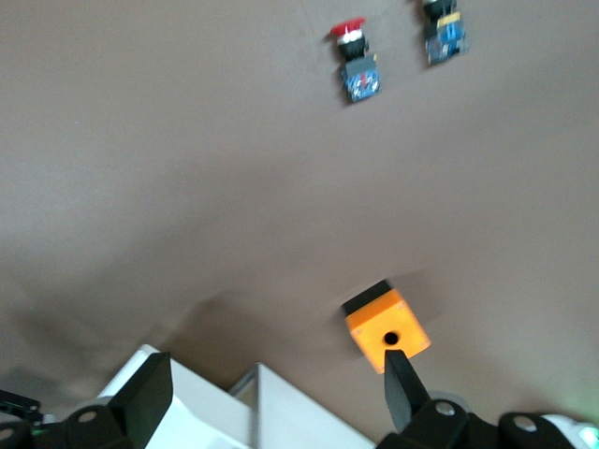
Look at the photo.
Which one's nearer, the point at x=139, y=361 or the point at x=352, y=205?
The point at x=139, y=361.
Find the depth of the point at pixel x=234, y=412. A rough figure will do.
Around 414 millimeters.
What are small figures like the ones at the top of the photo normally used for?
They are normally used for play or as decoration.
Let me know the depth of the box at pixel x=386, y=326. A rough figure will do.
Around 438 millimeters.
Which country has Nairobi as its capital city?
Kenya
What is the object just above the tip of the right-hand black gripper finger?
An orange and black block with a round hole
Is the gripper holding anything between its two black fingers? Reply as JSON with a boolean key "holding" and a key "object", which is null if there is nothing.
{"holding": false, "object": null}
